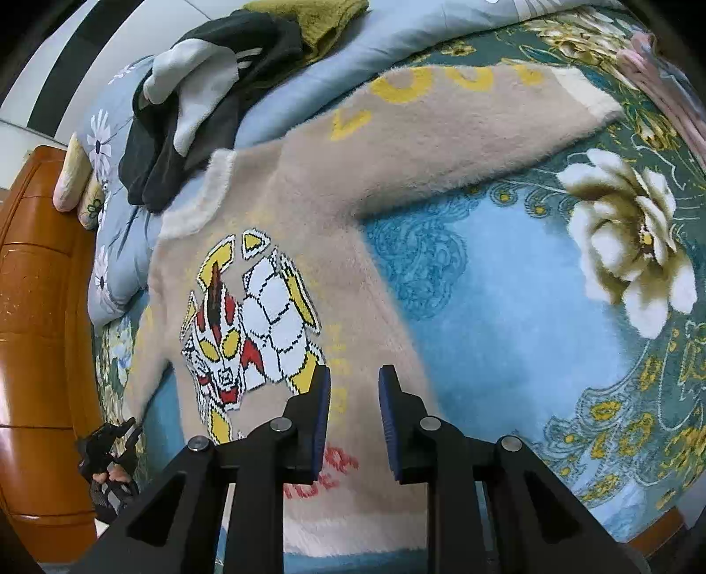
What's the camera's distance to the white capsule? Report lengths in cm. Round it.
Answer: No white capsule in this image
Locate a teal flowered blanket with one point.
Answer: (508, 309)
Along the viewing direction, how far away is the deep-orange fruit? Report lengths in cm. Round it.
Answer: No deep-orange fruit visible
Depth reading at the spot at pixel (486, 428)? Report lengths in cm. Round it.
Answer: About 17 cm
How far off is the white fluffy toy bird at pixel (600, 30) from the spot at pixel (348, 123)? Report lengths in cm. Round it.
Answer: No white fluffy toy bird visible
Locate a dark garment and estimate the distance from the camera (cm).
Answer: (185, 133), 24 cm
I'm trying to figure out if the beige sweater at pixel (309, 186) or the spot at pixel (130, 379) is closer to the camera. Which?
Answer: The beige sweater at pixel (309, 186)
